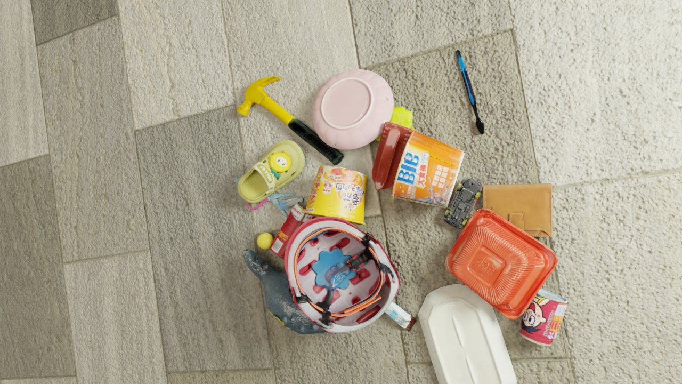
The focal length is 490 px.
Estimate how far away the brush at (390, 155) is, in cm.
104.0
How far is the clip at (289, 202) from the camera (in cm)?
116.3
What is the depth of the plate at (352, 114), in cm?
107.7
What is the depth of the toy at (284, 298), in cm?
112.3
